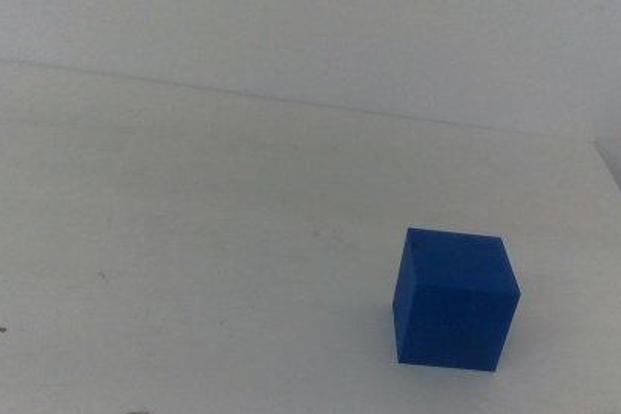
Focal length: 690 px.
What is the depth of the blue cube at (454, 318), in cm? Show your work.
Real size ≈ 7.0 cm
Endpoints: (450, 366), (463, 234)
Apparent size = sqrt((463 - 450)^2 + (366 - 234)^2) = 133 px
Depth = focal length * real size / apparent size = 690 * 7.0 / 133 = 36.3 cm
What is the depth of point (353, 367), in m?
0.35
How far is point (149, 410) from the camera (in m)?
0.31
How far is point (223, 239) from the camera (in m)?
0.43
